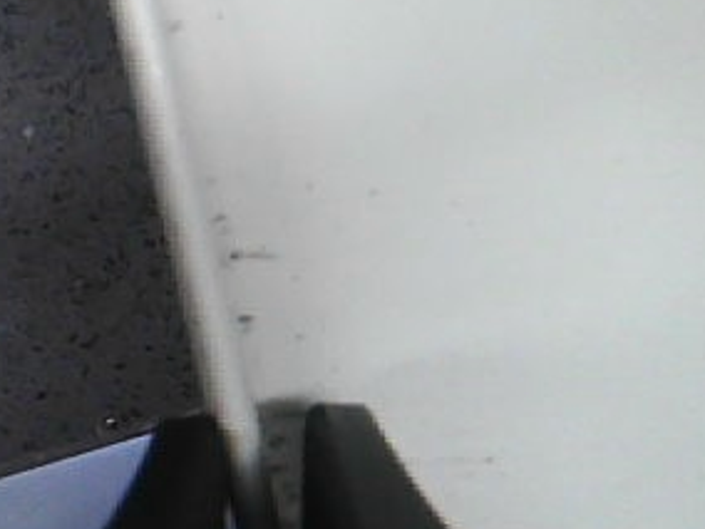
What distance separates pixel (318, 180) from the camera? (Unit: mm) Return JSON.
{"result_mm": 136}

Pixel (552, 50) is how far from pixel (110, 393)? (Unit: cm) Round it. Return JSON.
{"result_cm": 13}

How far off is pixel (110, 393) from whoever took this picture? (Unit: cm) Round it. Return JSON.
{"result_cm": 24}

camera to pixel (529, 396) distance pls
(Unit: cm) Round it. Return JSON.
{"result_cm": 14}

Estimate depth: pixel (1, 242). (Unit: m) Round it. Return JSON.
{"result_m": 0.24}

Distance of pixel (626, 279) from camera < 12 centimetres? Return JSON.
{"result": false}

